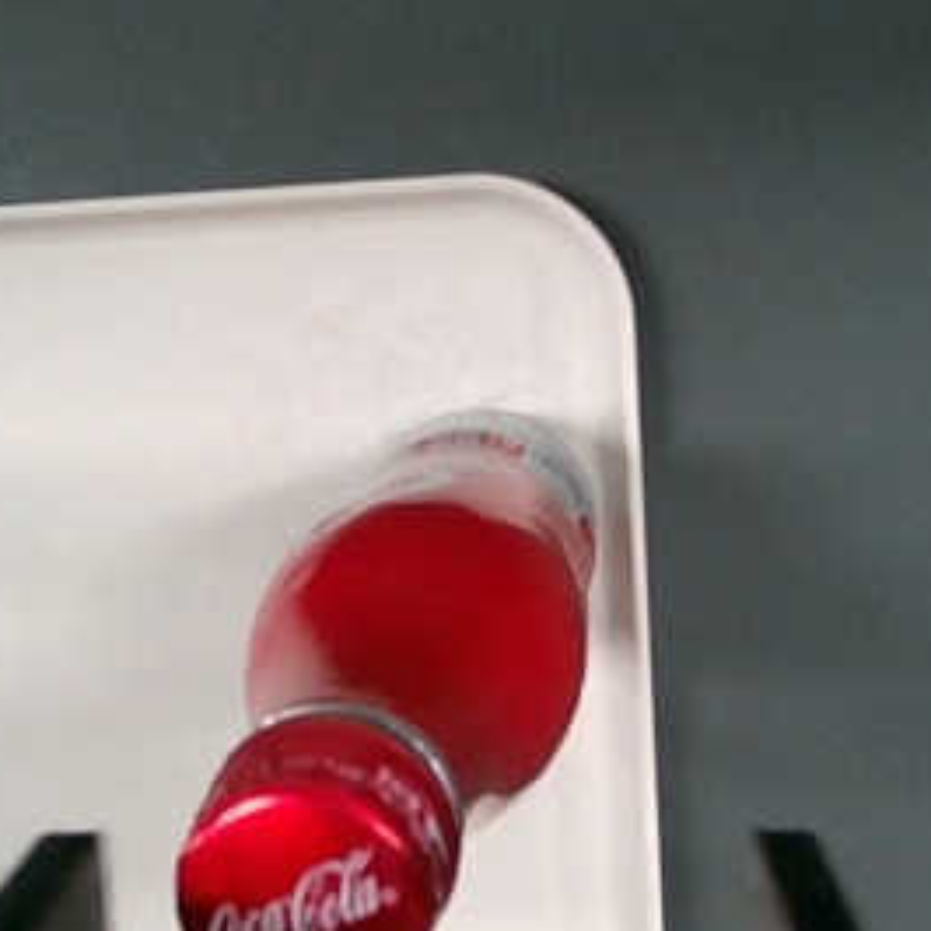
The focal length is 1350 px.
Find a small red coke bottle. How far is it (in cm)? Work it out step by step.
Location: (421, 628)
Edges: (251, 668), (548, 762)
Apparent size = sqrt((548 - 251)^2 + (762 - 668)^2) = 312 px
Real size ≈ 4.6 cm
Depth = focal length * real size / apparent size = 1350 * 4.6 / 312 = 19.9 cm
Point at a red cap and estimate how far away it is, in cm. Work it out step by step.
Location: (320, 852)
Edges: (204, 803), (433, 917)
Apparent size = sqrt((433 - 204)^2 + (917 - 803)^2) = 256 px
Real size ≈ 2.7 cm
Depth = focal length * real size / apparent size = 1350 * 2.7 / 256 = 14.2 cm
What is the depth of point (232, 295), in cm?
30.9
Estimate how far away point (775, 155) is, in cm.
30.0
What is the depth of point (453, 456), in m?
0.269
